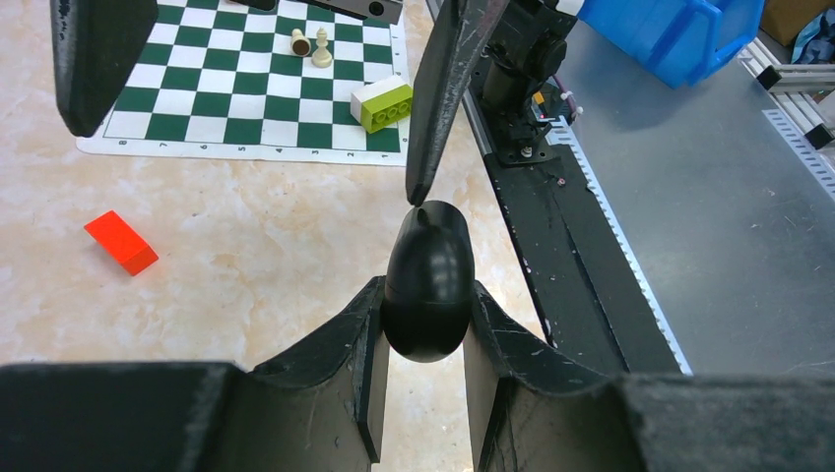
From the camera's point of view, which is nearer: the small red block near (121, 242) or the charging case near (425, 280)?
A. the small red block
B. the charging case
B. the charging case
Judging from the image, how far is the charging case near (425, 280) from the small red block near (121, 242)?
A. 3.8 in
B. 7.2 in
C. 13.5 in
C. 13.5 in
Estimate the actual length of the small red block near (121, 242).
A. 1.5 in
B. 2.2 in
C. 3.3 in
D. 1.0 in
B. 2.2 in
